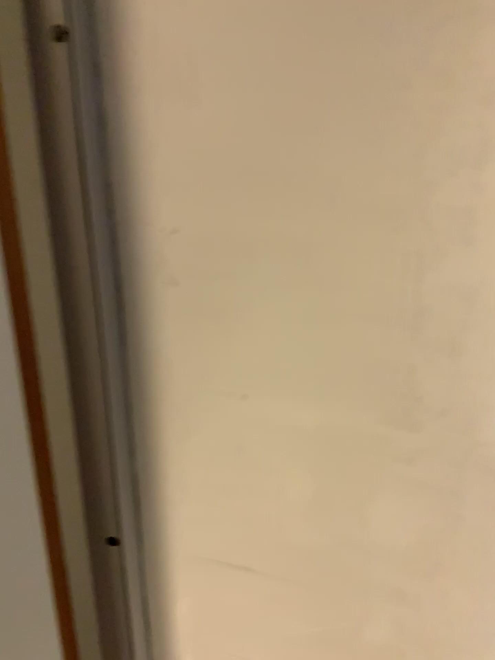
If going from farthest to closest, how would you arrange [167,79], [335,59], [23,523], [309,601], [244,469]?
1. [309,601]
2. [244,469]
3. [23,523]
4. [167,79]
5. [335,59]

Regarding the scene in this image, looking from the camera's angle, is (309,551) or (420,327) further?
(309,551)

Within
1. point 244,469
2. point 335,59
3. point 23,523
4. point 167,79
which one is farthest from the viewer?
point 244,469

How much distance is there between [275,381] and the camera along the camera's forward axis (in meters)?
0.58

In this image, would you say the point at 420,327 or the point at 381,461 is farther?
the point at 381,461

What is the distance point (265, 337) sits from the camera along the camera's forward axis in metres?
0.57

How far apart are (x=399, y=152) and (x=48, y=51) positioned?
0.34 m

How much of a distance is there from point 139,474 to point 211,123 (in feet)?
1.30

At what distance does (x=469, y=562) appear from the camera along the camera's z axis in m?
0.60

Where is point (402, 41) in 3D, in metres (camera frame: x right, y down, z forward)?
(0.13, -0.24, 0.47)

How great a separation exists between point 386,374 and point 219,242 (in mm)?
216

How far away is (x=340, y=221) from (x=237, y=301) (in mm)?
132

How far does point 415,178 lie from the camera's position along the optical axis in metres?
0.50

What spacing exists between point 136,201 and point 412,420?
1.18 feet

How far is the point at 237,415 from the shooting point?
604 mm

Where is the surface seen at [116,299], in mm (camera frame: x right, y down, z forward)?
(-137, -25, 577)

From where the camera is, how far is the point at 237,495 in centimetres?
63

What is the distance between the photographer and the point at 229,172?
0.53 meters

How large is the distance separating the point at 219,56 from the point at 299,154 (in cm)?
11

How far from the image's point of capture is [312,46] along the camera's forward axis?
19.1 inches

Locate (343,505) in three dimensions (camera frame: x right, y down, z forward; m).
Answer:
(0.11, 0.20, 0.62)

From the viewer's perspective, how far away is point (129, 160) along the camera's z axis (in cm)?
54

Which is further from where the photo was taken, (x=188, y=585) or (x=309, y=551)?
(x=188, y=585)
